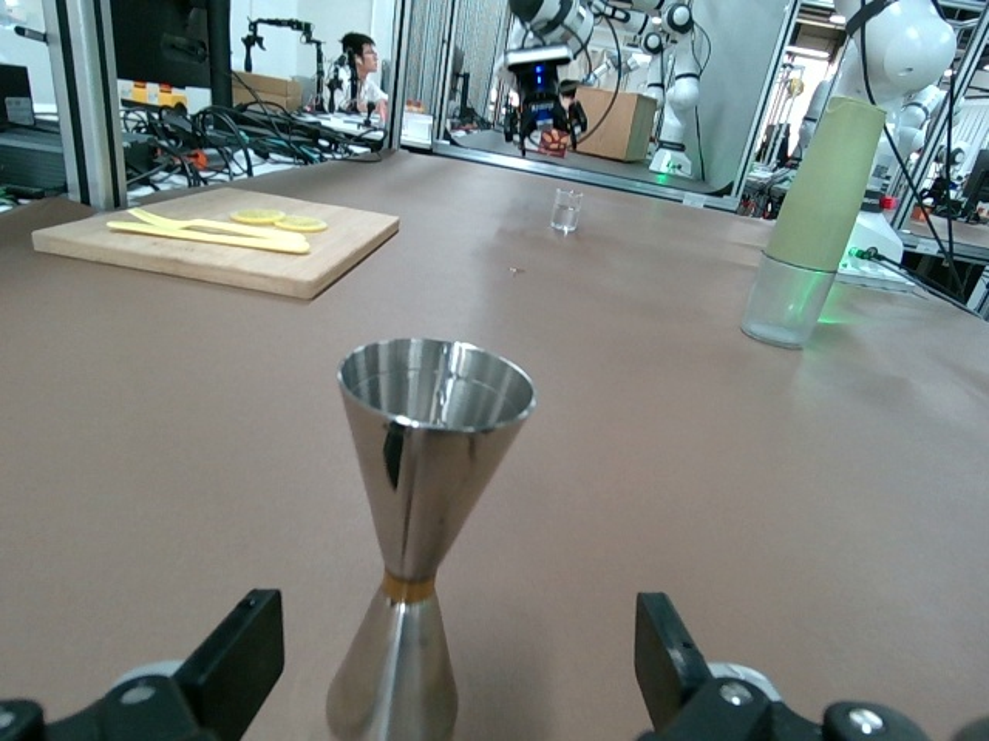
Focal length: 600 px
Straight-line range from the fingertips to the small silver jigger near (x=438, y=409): 2.1 in.
